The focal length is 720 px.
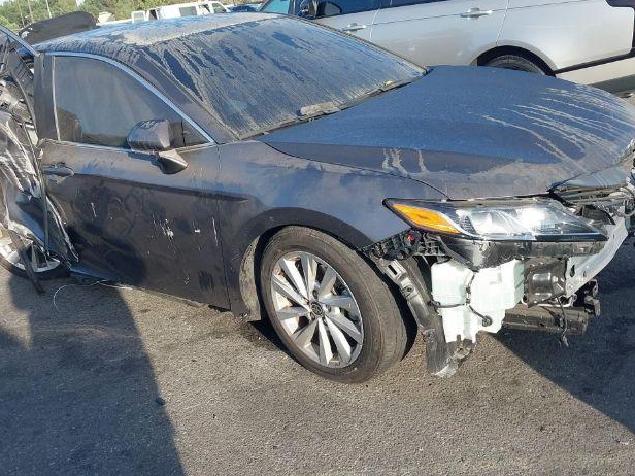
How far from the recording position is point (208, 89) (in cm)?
379

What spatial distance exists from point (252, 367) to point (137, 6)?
69.8 metres

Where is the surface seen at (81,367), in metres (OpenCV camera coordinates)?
(-1.34, 0.73, 4.00)

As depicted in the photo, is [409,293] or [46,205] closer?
[409,293]

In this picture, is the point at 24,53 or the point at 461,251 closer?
the point at 461,251

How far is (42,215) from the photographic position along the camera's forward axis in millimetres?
4655

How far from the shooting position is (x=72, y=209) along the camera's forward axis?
4350 mm

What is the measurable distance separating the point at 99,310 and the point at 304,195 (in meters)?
2.20

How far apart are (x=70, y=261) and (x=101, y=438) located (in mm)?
1674

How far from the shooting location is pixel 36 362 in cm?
414

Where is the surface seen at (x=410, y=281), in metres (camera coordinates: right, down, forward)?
(0.39, 0.18, 3.03)

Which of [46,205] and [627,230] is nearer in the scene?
[627,230]

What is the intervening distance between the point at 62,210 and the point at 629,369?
330 cm

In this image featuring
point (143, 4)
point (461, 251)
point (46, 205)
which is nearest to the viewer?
point (461, 251)

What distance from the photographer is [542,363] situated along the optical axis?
351 centimetres

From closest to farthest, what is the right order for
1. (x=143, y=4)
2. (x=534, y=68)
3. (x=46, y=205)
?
(x=46, y=205), (x=534, y=68), (x=143, y=4)

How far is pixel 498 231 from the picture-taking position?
2864mm

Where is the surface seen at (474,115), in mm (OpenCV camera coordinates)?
(759, -592, 3542)

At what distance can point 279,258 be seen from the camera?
11.1ft

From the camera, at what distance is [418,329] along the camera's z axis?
3.23 meters

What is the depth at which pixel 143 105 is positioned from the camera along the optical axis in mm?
3808

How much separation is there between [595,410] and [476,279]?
31.2 inches

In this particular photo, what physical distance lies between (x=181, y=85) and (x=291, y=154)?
0.83 m
